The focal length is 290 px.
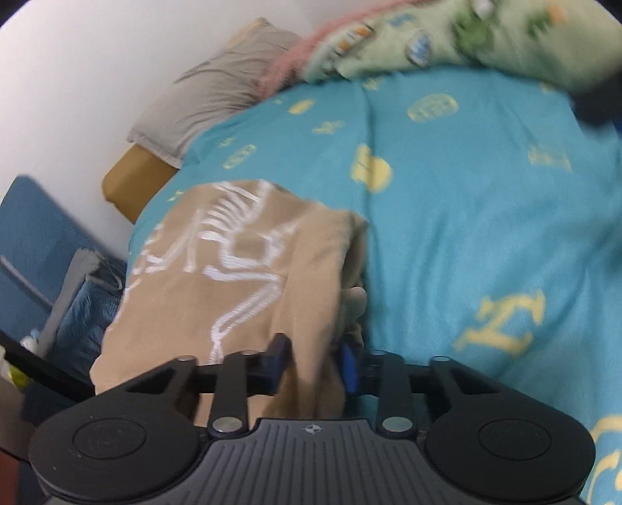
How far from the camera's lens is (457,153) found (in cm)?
24.9

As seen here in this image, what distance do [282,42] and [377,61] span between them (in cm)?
55.7

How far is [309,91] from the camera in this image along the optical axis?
0.638m

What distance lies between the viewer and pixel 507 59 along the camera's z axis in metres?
0.263

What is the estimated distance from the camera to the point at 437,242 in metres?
0.189

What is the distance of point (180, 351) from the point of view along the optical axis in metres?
0.162

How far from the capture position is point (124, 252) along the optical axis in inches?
39.46

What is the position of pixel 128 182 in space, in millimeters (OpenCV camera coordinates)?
(-617, -297, 787)

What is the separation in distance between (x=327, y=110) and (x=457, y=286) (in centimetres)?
45.9

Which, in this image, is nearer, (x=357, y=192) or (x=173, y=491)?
(x=173, y=491)

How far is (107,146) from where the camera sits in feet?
2.597

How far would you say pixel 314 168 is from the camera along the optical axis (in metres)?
0.349

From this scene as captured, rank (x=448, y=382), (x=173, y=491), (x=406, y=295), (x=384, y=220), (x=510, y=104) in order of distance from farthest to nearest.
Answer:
(x=510, y=104) > (x=384, y=220) > (x=406, y=295) > (x=448, y=382) > (x=173, y=491)

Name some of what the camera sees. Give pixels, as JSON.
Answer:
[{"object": "tan shirt", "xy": [233, 280]}]

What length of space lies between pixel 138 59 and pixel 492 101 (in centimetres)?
111.4

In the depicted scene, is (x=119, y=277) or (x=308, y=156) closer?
(x=308, y=156)

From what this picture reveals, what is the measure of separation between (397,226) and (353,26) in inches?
24.12

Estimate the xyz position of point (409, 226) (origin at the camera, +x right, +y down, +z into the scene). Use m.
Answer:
(0.073, -0.035, 0.212)
